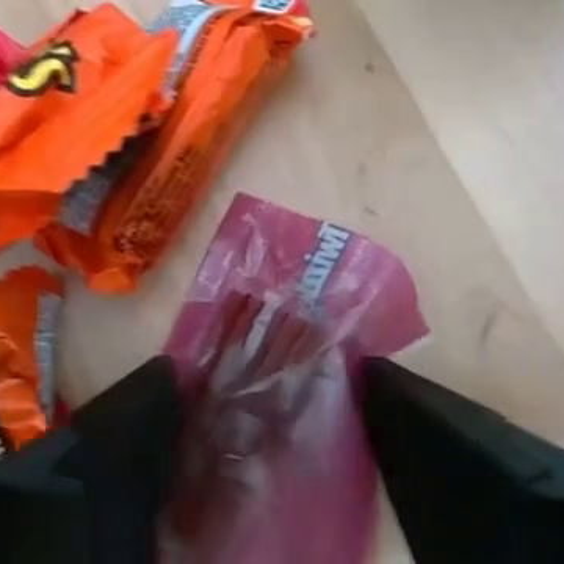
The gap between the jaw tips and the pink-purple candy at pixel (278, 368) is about 1.1 centimetres.
